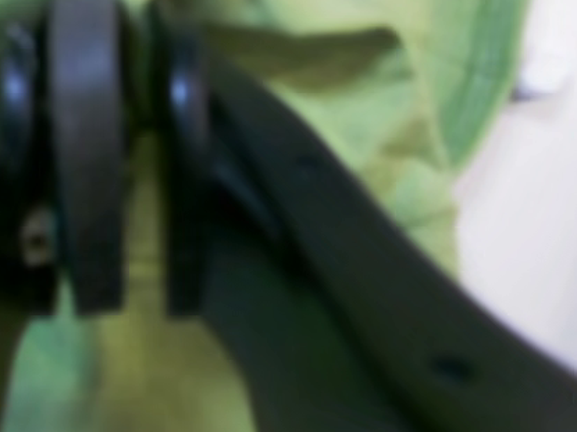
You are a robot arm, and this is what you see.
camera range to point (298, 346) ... 8 centimeters
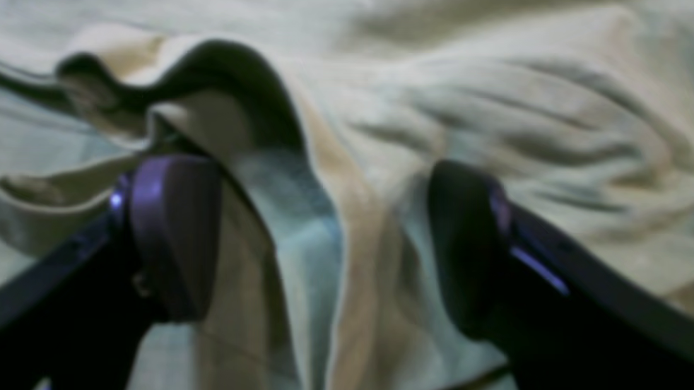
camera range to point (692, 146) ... 11 centimeters
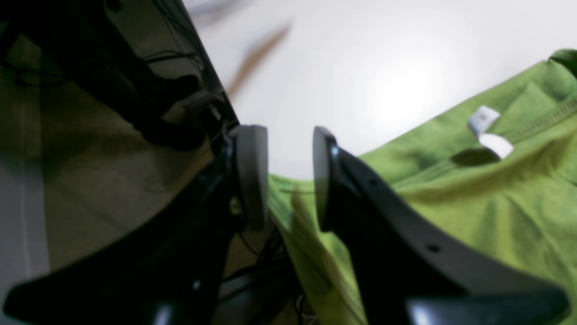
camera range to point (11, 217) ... 104 centimeters
